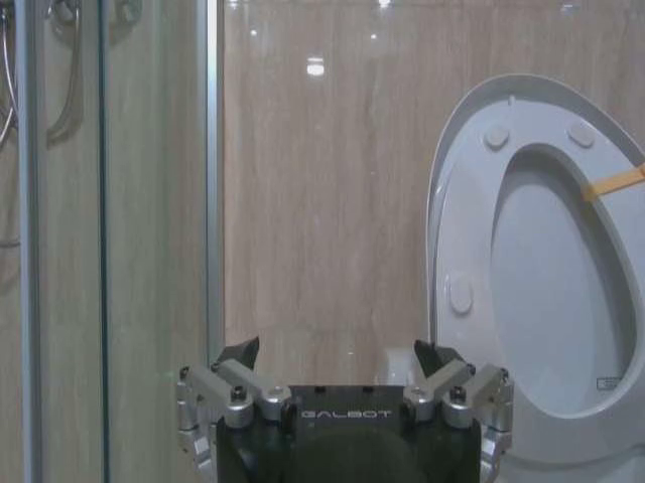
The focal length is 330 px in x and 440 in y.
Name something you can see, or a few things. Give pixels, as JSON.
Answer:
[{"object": "lid", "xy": [555, 281]}]

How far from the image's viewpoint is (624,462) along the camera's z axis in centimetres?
42.1
